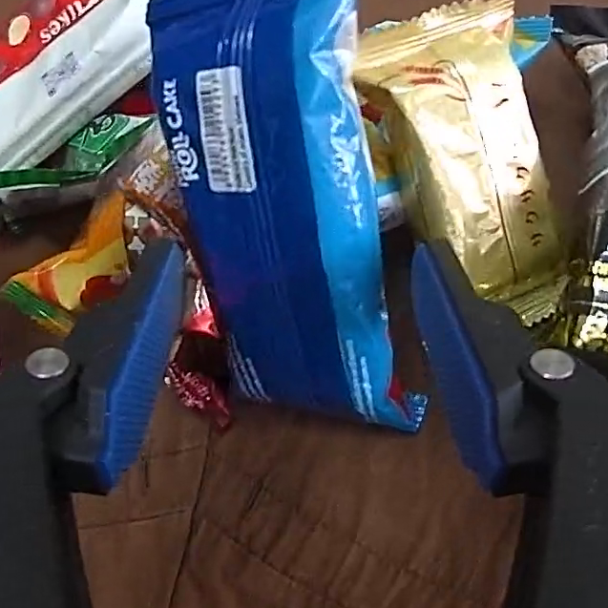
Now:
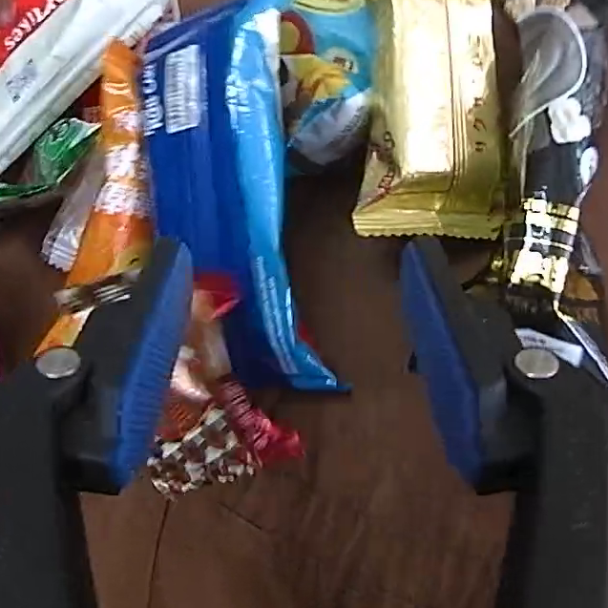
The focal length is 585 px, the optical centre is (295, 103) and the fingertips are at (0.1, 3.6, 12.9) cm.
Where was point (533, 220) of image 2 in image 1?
[600, 284]
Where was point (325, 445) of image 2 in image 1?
[371, 485]
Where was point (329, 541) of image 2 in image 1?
[367, 596]
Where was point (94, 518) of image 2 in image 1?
[107, 545]
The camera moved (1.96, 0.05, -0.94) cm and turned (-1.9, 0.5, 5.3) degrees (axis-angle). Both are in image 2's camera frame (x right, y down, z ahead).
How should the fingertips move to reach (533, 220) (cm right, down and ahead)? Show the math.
Same point in image 1: (600, 284)
Lens distortion: too large to triangulate
Depth by eye: about 14.0 cm
Right of the camera: about 6.1 cm
Down from the camera: about 3.0 cm
From the fingertips = (right, down, depth) - fingertips = (6.1, 3.0, 14.0) - (0.1, 3.6, 12.9) = (6.0, -0.6, 1.1) cm
Would closing now pinch that exact spot? no
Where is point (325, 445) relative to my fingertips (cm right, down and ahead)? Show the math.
Same point in image 1: (371, 485)
Lens distortion: too large to triangulate
Depth by eye: about 15.0 cm
Right of the camera: about 0.9 cm
Down from the camera: about 10.0 cm
From the fingertips = (right, down, depth) - fingertips = (0.9, 10.0, 15.0) - (0.1, 3.6, 12.9) = (0.8, 6.4, 2.1) cm
Would closing now pinch that exact spot? no
